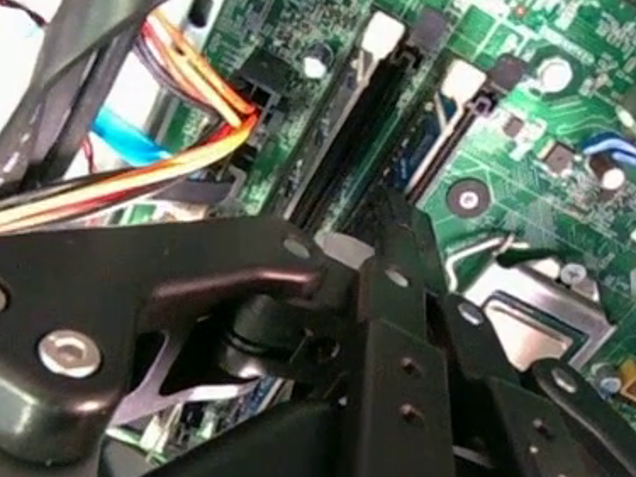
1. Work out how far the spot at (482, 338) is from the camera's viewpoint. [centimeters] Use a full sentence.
From the viewpoint of this photo, the spot at (482, 338) is 12.4 cm away.
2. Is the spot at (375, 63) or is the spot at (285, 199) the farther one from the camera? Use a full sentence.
From the camera's viewpoint, the farther of the spot at (375, 63) and the spot at (285, 199) is the spot at (285, 199).
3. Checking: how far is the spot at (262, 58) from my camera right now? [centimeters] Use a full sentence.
The z-distance from the camera to the spot at (262, 58) is 15.9 cm.
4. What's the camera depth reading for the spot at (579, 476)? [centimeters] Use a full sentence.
From the lens, the spot at (579, 476) is about 8.8 cm away.
